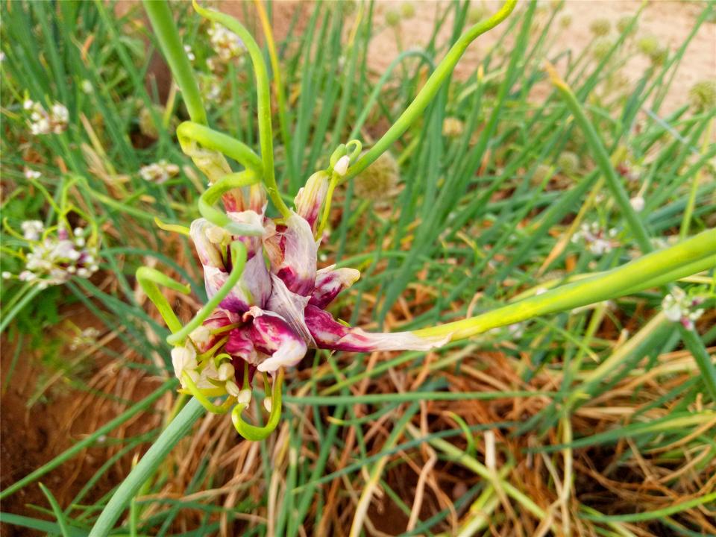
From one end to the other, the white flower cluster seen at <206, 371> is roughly two centimetres.
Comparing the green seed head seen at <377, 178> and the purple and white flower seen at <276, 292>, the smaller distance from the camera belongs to the purple and white flower.
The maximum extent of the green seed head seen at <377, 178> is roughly four centimetres.
